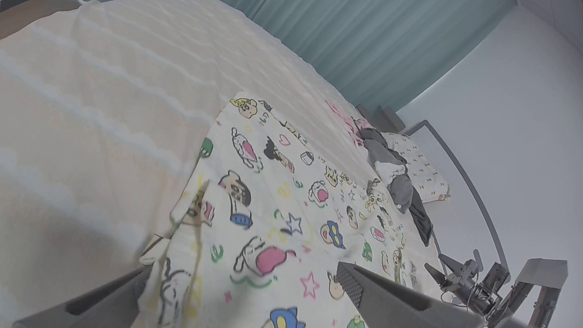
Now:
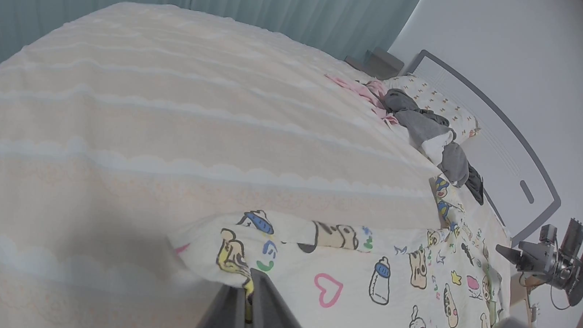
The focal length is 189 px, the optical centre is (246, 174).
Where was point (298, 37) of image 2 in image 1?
[325, 73]
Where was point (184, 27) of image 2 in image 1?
[249, 35]
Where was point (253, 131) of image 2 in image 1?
[272, 94]
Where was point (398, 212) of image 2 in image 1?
[329, 159]
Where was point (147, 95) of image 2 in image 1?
[233, 61]
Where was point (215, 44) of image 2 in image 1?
[264, 54]
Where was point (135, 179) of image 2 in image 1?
[230, 81]
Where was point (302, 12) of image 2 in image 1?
[335, 56]
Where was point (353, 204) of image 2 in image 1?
[304, 136]
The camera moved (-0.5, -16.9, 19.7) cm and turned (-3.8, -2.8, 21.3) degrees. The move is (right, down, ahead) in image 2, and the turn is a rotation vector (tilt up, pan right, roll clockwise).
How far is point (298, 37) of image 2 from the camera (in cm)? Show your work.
Same point in image 1: (325, 73)
Lens distortion: too large to triangulate
Depth by eye: about 110.2 cm
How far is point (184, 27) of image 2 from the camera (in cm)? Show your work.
Same point in image 1: (249, 35)
Lens distortion: too large to triangulate
Depth by eye: about 38.5 cm
